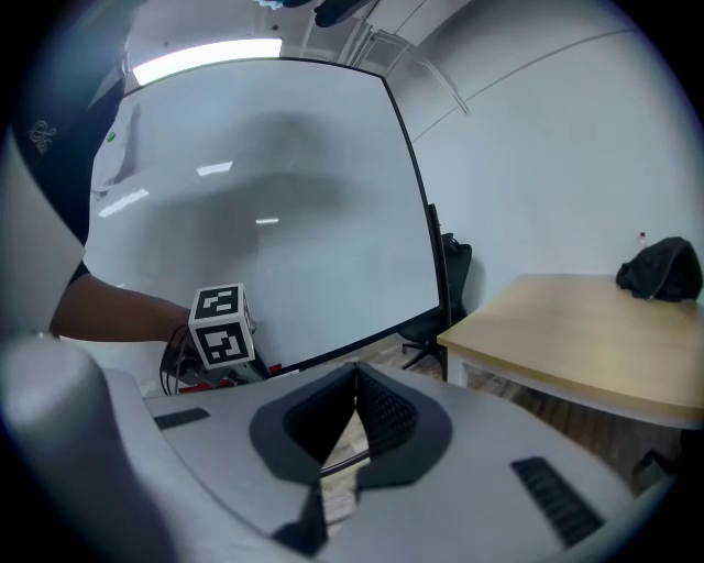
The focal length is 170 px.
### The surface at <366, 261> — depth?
I'd say 38.3 centimeters.

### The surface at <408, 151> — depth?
I'd say 42.9 centimeters.

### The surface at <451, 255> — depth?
I'd say 123.7 centimeters.

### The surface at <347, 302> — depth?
I'd say 36.7 centimeters.

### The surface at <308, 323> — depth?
I'd say 33.4 centimeters.

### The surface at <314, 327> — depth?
I'd say 33.9 centimeters.

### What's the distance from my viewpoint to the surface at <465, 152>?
Around 97.2 centimeters.

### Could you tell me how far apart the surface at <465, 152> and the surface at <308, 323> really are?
About 162.4 centimeters.

